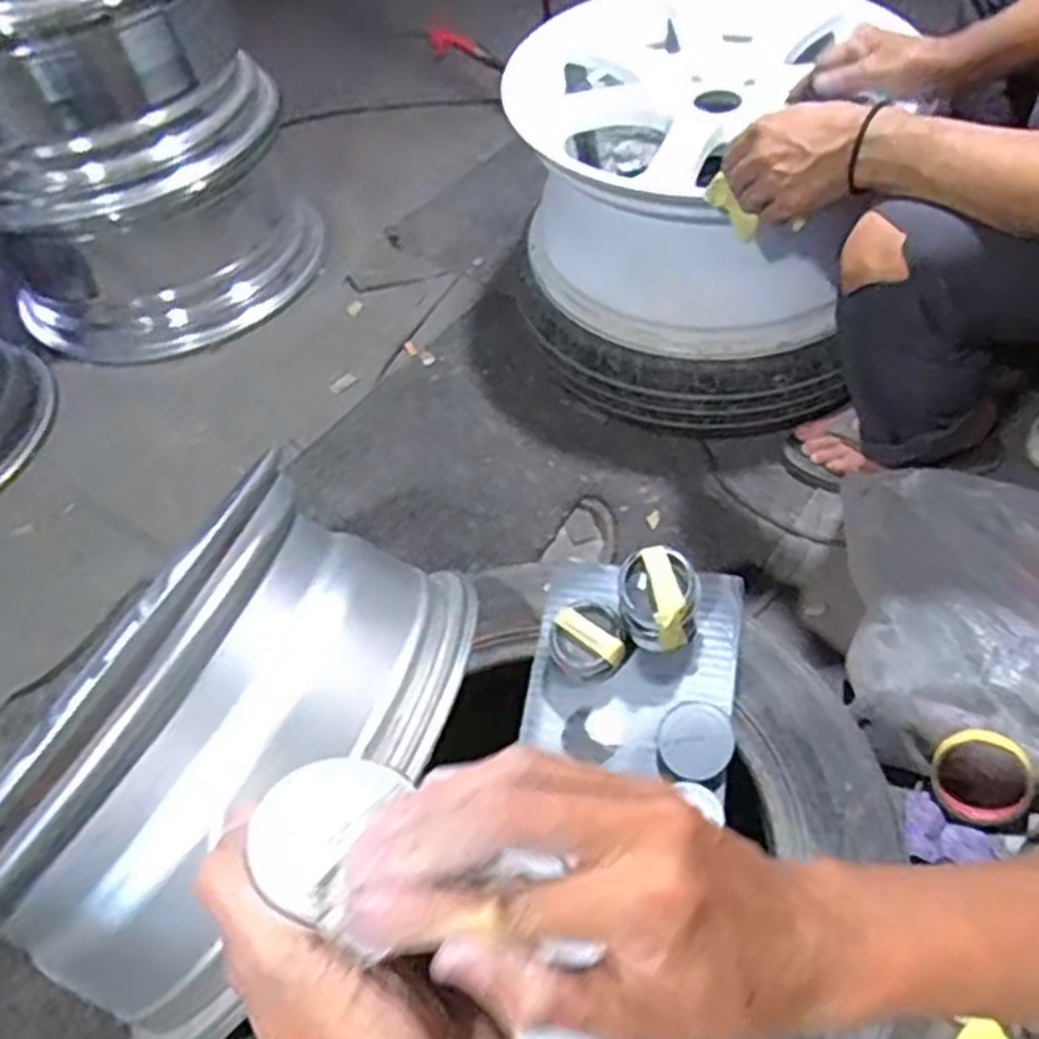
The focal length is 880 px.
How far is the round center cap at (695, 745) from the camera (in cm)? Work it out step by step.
Edges: (700, 701), (700, 785)
Real size ≈ 6.8 cm
Size in the image = 785 − 701 = 84 px
Distance from the camera = focal length × real size / size in the image = 880 × 6.8 / 84 = 71.2 cm
